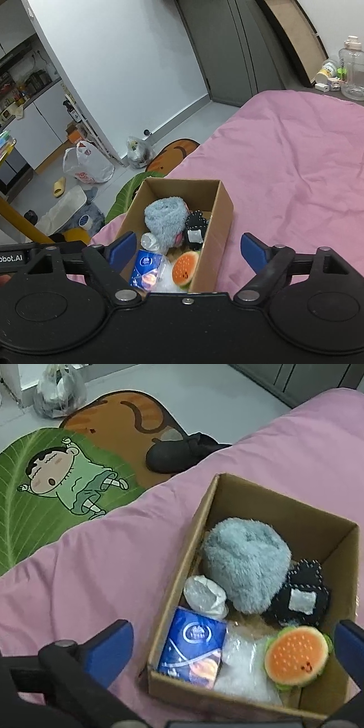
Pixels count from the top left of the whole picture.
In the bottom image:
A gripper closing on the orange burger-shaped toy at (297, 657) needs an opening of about 6.0 cm.
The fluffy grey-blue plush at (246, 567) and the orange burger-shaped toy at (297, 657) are 9.0 cm apart.
